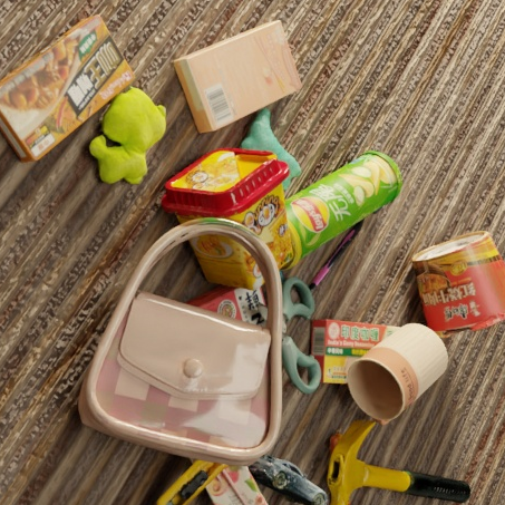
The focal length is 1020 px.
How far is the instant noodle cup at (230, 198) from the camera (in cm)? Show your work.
Opposite edges: (227, 147), (227, 286)
True size across the line of sight ~ 14.9 cm
Apparent size = 286 - 147 = 139 px
Distance from the camera = focal length * true size / apparent size = 1020 * 14.9 / 139 = 109.3 cm
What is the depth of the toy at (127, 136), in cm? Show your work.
Opposite edges: (146, 93), (104, 183)
True size across the line of sight ~ 10.1 cm
Apparent size = sqrt((146 - 104)**2 + (183 - 93)**2) = 99 px
Distance from the camera = focal length * true size / apparent size = 1020 * 10.1 / 99 = 104.1 cm
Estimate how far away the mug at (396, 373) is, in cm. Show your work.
Opposite edges: (356, 404), (439, 335)
True size across the line of sight ~ 13.2 cm
Apparent size = sqrt((439 - 356)**2 + (404 - 335)**2) = 108 px
Distance from the camera = focal length * true size / apparent size = 1020 * 13.2 / 108 = 124.7 cm
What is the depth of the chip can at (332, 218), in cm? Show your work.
Opposite edges: (276, 251), (399, 169)
True size across the line of sight ~ 17.7 cm
Apparent size = sqrt((399 - 276)**2 + (251 - 169)**2) = 148 px
Distance from the camera = focal length * true size / apparent size = 1020 * 17.7 / 148 = 122.0 cm
